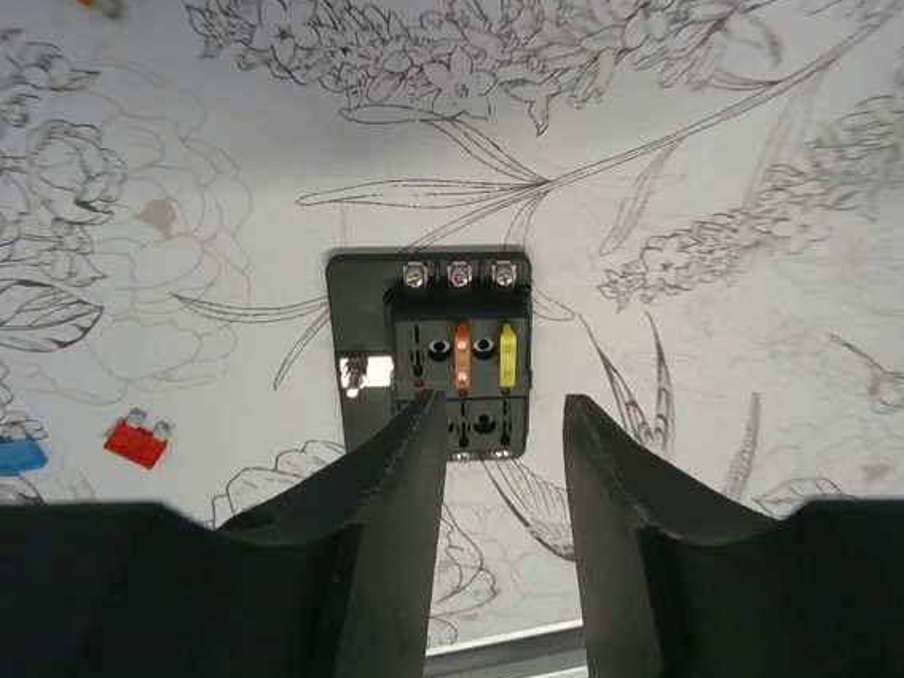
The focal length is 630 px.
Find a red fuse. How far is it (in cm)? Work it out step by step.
Position in the image: (139, 445)
Edges: (116, 426), (163, 449)
Size in pixels = sqrt((163 - 116)^2 + (449 - 426)^2) = 52 px
Real size ≈ 1.9 cm
Depth = focal length * real size / size in pixels = 630 * 1.9 / 52 = 23.0 cm
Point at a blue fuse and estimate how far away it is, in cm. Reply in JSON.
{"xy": [23, 455], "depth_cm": 23.4}
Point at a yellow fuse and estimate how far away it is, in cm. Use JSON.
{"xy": [507, 339], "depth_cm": 20.3}
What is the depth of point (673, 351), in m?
0.245
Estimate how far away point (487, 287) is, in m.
0.216
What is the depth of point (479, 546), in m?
0.277
